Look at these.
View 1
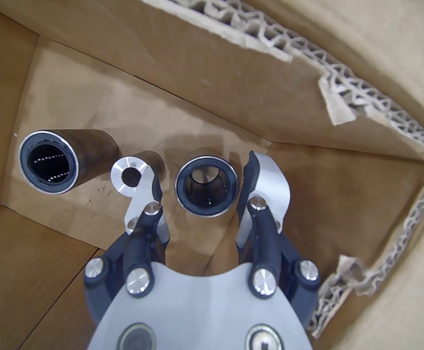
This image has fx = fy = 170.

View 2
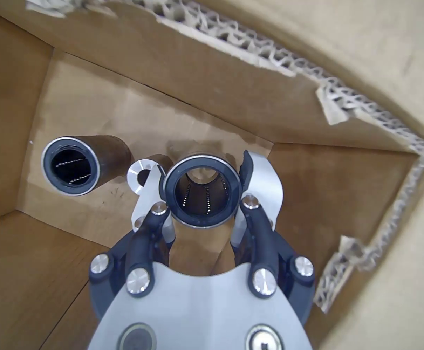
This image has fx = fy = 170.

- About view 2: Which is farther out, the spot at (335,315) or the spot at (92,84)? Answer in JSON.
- {"value": "spot at (92,84)"}
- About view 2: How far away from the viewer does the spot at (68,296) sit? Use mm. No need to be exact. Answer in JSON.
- {"value_mm": 151}
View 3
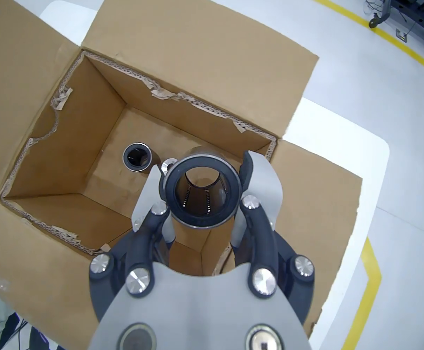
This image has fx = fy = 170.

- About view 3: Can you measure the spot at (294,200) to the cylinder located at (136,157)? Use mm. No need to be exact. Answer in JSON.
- {"value_mm": 266}
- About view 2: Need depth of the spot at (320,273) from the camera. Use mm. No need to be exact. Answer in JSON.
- {"value_mm": 92}
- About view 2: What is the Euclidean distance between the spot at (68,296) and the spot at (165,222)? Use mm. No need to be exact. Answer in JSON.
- {"value_mm": 160}
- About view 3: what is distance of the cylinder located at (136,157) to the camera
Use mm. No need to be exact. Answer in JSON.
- {"value_mm": 300}
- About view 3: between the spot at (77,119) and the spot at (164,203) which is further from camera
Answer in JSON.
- {"value": "spot at (77,119)"}
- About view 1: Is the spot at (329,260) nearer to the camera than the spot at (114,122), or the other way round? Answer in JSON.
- {"value": "spot at (329,260)"}
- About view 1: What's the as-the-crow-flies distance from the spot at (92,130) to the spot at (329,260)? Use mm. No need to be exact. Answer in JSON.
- {"value_mm": 218}
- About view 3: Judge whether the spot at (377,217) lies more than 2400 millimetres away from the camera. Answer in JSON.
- {"value": false}
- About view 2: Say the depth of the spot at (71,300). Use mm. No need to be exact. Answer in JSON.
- {"value_mm": 148}
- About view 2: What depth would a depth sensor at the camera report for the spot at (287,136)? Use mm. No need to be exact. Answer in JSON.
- {"value_mm": 149}
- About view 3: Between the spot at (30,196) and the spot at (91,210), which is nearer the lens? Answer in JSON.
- {"value": "spot at (30,196)"}
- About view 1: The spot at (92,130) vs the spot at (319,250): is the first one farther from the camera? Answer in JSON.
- {"value": true}
